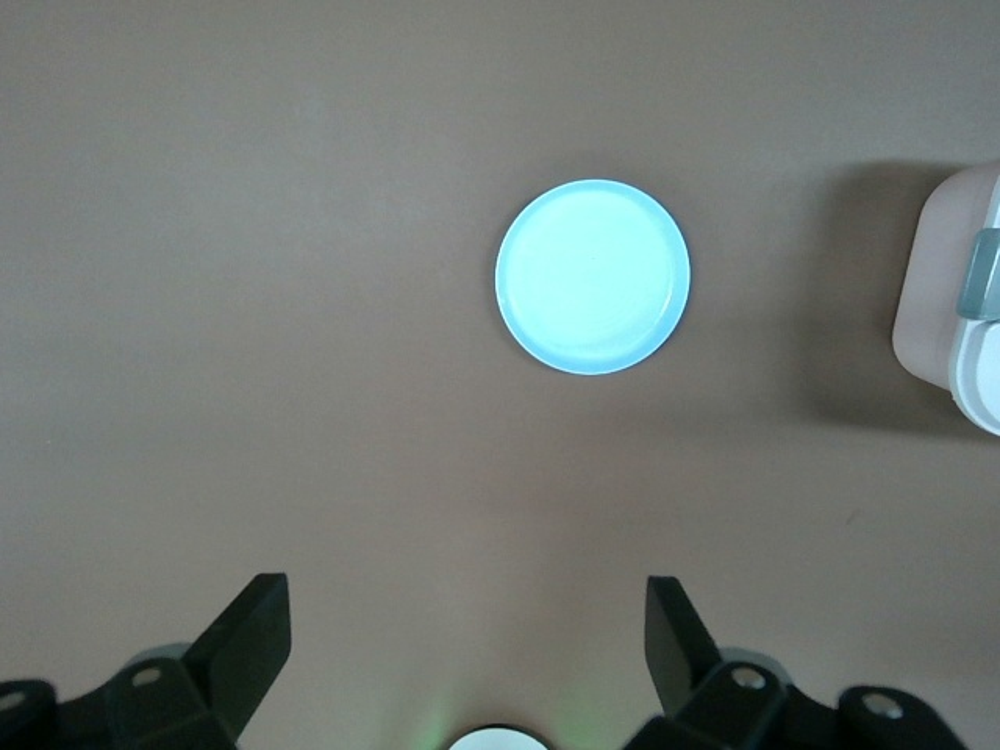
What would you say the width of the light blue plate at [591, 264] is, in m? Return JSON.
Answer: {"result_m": 0.186}
